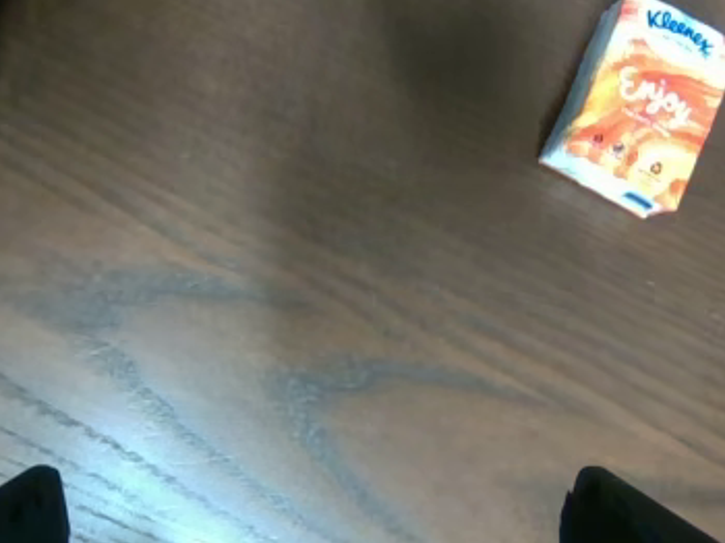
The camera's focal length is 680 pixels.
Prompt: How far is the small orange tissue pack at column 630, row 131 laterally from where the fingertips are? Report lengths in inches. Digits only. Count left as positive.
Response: -4.6

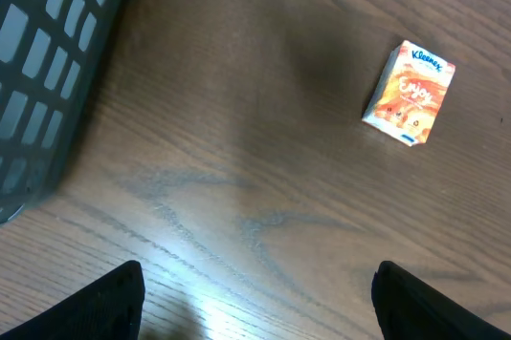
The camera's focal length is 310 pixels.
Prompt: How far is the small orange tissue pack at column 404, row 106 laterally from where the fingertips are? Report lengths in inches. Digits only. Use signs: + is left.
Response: -4.6

